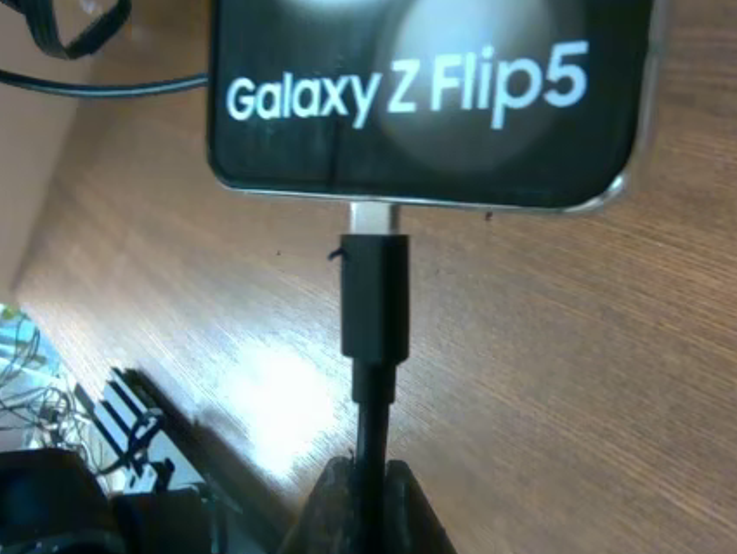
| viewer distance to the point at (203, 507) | 37.0 centimetres |
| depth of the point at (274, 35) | 8.7 centimetres |
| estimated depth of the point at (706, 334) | 24.4 centimetres |
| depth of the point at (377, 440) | 9.1 centimetres |
